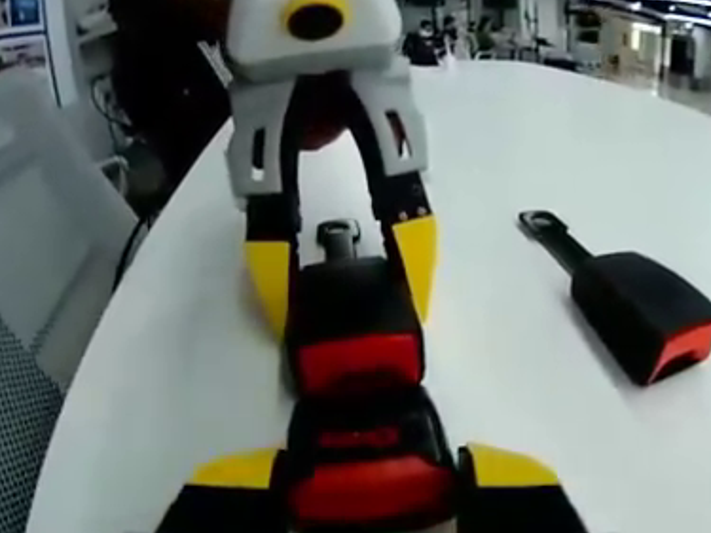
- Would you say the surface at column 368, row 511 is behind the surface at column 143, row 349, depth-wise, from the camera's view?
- No
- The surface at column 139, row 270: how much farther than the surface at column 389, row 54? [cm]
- 9.2 centimetres
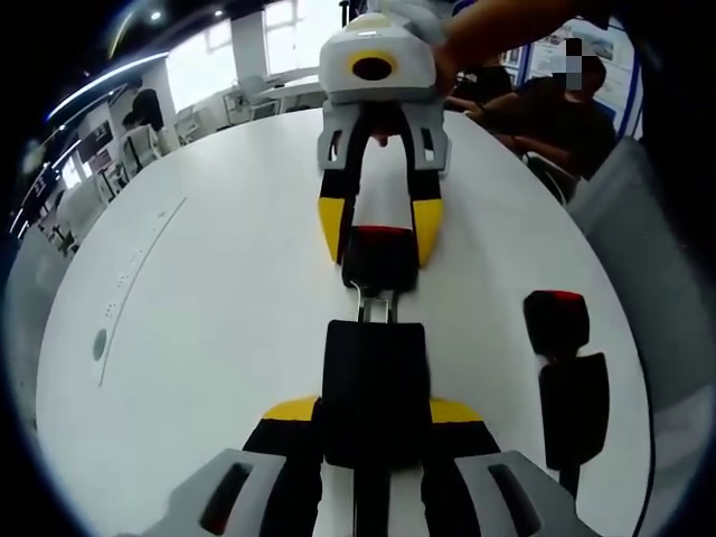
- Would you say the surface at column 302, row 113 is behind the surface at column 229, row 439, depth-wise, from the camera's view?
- Yes
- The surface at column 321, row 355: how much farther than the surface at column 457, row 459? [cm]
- 8.6 centimetres
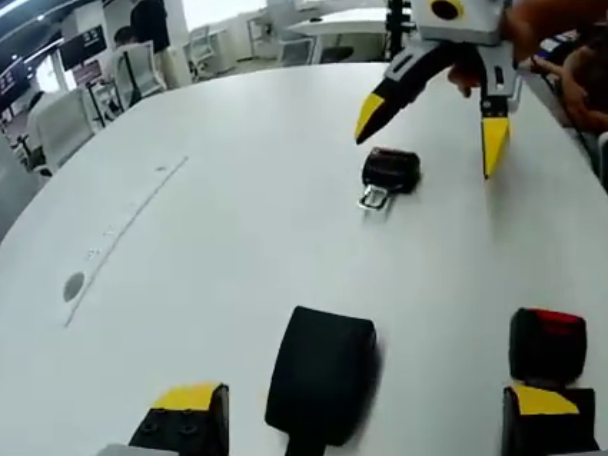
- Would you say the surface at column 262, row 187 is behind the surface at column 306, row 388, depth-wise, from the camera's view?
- Yes
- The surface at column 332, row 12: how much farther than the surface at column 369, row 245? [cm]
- 315.8 centimetres
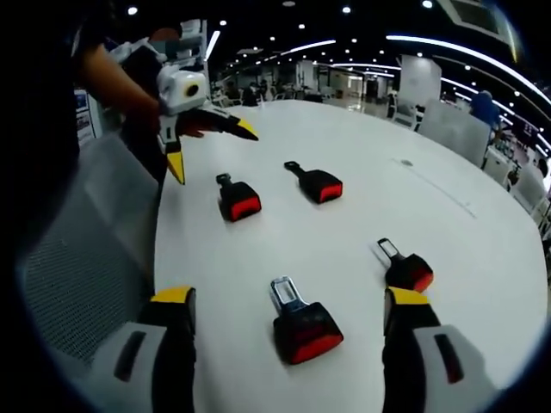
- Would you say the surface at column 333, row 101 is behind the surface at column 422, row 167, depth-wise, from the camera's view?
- Yes
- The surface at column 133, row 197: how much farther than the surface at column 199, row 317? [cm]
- 11.7 centimetres
